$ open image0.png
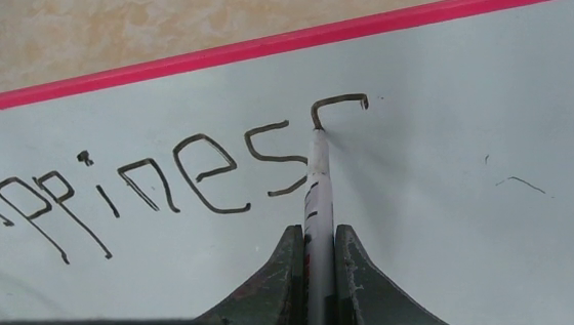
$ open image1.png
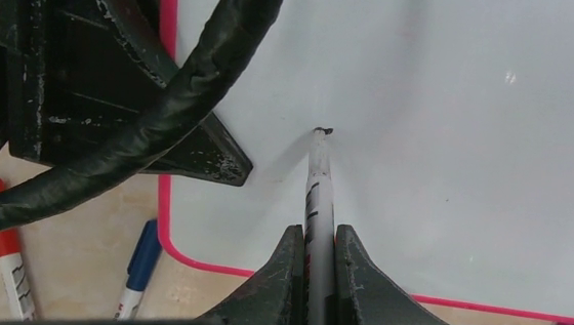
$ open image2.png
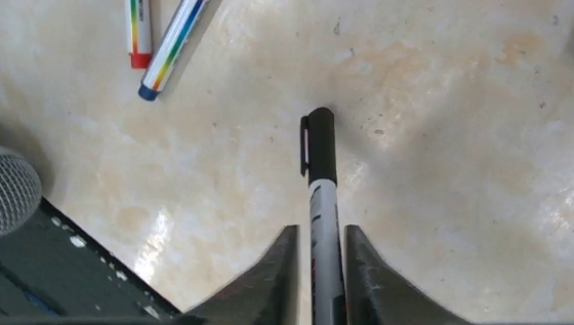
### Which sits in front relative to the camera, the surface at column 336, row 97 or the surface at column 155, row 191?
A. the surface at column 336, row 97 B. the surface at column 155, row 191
A

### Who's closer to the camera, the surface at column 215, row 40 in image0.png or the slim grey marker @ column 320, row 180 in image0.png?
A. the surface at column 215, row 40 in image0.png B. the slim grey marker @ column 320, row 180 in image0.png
B

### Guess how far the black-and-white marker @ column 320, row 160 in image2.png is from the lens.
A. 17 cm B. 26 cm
A

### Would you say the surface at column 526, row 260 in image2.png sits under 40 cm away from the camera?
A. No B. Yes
B

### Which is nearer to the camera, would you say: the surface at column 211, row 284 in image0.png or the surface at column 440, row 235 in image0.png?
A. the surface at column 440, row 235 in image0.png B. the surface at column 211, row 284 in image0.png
A

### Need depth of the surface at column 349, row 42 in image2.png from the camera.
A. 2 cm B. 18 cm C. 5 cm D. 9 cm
B

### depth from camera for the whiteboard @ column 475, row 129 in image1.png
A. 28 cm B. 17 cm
B

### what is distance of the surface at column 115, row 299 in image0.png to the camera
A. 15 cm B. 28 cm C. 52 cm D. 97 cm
B

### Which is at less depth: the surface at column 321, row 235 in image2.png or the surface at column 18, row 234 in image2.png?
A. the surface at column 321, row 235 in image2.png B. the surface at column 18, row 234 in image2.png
A

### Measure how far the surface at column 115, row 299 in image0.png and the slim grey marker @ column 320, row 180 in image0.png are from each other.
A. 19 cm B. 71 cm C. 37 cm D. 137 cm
A

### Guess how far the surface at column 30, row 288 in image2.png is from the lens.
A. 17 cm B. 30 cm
B

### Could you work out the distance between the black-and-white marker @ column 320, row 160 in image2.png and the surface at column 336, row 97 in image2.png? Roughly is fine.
4 cm

